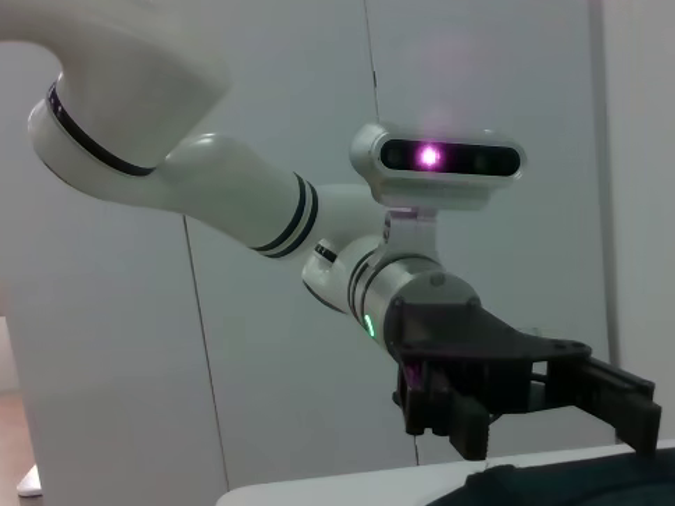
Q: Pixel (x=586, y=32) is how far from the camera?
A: approximately 47.7 inches
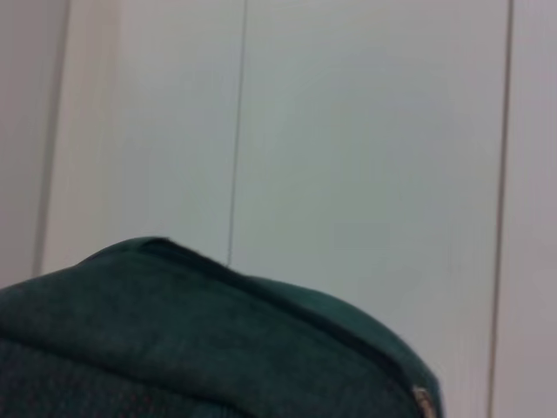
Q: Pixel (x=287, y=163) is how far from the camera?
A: approximately 23.7 inches
